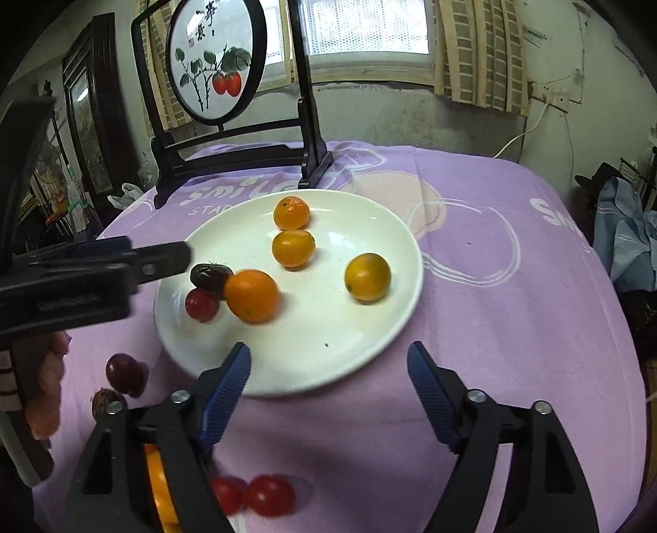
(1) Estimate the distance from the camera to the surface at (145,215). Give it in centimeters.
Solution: About 41.0 centimeters
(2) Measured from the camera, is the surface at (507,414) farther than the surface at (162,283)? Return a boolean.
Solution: False
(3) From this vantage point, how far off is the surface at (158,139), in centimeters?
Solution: About 38.2 centimeters
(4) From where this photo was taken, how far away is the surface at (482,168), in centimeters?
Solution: About 35.8 centimeters
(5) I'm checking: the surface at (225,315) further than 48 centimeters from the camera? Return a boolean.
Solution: False
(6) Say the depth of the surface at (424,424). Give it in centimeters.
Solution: About 14.1 centimeters
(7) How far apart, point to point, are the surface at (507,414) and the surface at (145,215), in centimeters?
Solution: About 59.2 centimeters
